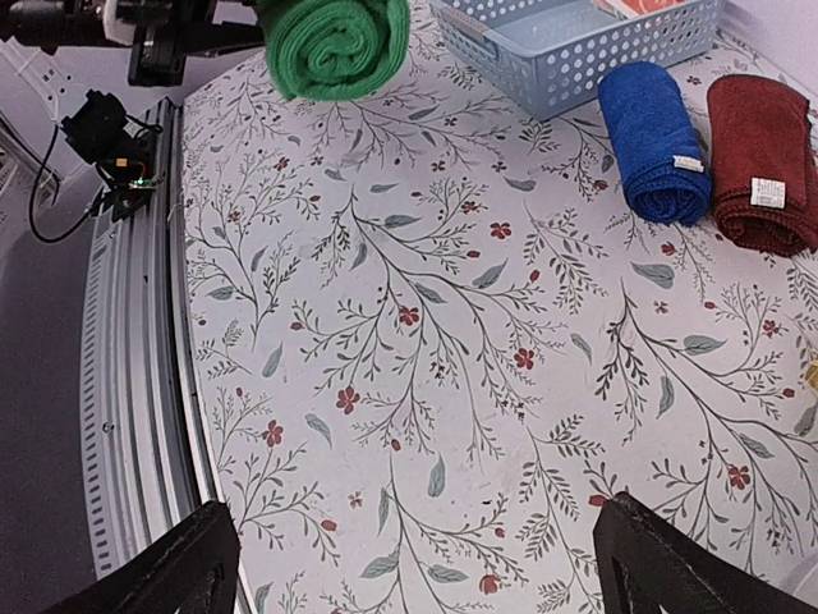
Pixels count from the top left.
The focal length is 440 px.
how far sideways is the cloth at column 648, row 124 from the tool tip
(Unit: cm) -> Right: 17.6 cm
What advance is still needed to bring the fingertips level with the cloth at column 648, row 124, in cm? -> Roughly 23.9 cm
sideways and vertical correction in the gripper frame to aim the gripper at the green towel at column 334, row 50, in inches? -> Left: 1.5 in; up: 4.7 in
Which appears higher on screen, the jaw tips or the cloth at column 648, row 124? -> The cloth at column 648, row 124
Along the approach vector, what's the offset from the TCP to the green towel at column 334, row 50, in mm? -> Roughly 151 mm
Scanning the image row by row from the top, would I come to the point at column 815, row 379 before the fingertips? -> Yes
